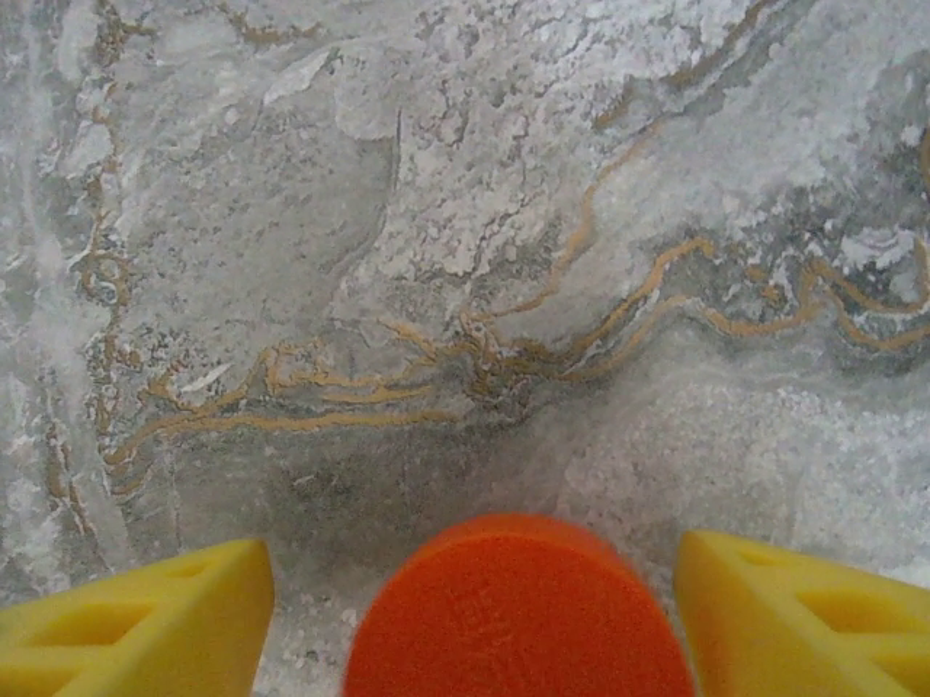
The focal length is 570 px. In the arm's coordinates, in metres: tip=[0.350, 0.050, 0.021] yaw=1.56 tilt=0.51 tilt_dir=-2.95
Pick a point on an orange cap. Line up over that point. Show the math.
Orange cap: pixel (515, 606)
Where the gripper would land: (473, 563)
Error right in the picture ≈ 0.007 m
Error up in the picture ≈ -0.003 m
Picture right, in the arm's axes = (cos(yaw), sin(yaw)) = (cos(1.56), sin(1.56)) = (0.011, 1.000)
Picture up, in the arm's axes = (-sin(yaw), cos(yaw)) = (-1.000, 0.011)
Move = error right · picture right + error up · picture up = 0.007 · (0.011, 1.000) + (-0.003) · (-1.000, 0.011) = (0.003, 0.007) m
Goal = tip + move = (0.350, 0.050) + (0.003, 0.007) = (0.353, 0.057) m
Length of the move = √(0.003² + 0.007²) = 0.008 m
Lined up before the move (within 0.02 m)? 0.008 < 0.02, so yes
